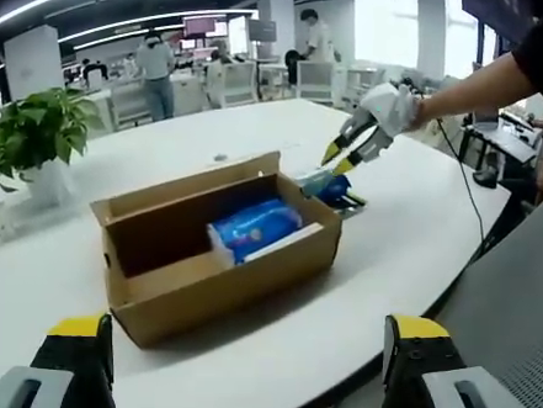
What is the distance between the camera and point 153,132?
0.950m

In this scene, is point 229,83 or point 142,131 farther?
point 229,83

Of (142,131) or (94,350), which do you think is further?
(142,131)

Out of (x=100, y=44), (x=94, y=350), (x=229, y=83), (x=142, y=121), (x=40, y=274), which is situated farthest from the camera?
(x=100, y=44)

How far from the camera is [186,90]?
2967 mm

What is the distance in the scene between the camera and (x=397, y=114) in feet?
1.090

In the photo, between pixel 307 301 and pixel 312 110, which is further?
pixel 312 110

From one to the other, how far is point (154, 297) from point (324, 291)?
0.222 m

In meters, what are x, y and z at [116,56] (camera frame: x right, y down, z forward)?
(-3.730, -3.740, 4.894)

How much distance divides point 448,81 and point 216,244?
5389 millimetres

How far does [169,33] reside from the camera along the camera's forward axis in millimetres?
4793

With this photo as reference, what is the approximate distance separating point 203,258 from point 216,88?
2.877 metres

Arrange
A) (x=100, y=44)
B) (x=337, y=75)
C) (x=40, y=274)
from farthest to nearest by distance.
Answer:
(x=100, y=44) → (x=337, y=75) → (x=40, y=274)

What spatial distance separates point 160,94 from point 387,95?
115.40 inches

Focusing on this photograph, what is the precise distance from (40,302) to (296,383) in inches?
16.02

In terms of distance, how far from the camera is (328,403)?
0.221 meters

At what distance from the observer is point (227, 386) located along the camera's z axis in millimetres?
229

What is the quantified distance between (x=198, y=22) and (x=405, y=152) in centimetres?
336.2

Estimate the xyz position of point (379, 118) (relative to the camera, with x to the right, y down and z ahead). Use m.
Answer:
(0.159, -0.122, 0.343)

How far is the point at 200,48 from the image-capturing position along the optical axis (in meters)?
3.253

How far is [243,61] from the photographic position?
2831mm

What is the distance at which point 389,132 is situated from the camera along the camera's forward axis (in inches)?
14.13

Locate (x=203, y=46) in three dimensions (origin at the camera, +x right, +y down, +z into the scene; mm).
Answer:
(-933, -2328, 3254)
